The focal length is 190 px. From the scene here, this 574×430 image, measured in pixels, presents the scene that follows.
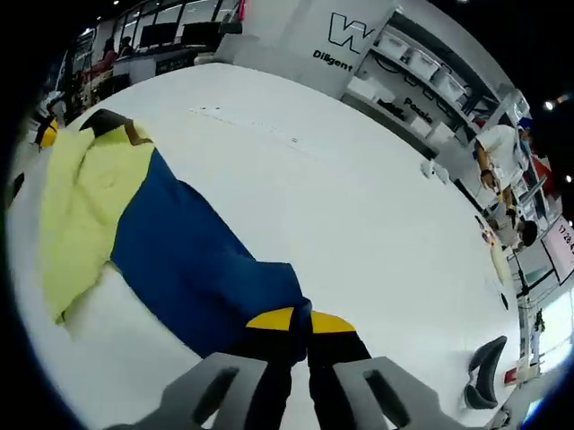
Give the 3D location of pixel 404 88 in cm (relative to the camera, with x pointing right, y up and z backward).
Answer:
(134.4, 170.9, -163.4)

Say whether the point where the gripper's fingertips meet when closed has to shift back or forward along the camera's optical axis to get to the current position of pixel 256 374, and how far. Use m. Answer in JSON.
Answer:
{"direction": "back", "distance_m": 0.078}

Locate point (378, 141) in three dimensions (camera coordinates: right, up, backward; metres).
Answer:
(0.280, 0.284, -0.562)

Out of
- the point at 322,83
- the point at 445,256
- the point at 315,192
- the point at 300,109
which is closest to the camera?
the point at 315,192

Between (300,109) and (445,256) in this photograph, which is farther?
(300,109)

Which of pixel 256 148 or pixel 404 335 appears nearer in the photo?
pixel 404 335

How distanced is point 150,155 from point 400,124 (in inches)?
80.19

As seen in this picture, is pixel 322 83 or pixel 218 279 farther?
pixel 322 83

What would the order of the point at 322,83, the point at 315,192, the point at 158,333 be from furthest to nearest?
the point at 322,83, the point at 315,192, the point at 158,333

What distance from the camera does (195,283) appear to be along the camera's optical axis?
0.14 m

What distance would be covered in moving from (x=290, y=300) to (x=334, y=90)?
2.58 m

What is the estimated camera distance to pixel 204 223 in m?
0.17

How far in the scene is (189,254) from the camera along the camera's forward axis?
14.7 cm

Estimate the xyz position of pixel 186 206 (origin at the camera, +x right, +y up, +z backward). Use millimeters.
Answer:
(-115, 18, -172)

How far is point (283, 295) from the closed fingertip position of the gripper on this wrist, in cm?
2.1

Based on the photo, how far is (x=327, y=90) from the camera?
1982mm

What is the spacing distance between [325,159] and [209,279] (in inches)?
11.72

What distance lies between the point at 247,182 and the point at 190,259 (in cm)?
13.7

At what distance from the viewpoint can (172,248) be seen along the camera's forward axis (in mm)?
145

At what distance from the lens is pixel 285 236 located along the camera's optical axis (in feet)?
0.72

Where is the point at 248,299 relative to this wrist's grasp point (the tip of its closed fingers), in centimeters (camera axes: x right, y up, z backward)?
(-4.6, 0.0, 0.1)

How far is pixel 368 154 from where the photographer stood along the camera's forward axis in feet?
1.47

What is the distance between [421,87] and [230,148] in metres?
2.64

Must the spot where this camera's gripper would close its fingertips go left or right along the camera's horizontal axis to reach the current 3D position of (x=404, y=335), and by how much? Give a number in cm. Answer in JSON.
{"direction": "right", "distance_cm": 13.3}

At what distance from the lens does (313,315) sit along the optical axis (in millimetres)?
99

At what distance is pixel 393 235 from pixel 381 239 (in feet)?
0.12

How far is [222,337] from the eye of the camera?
0.12 metres
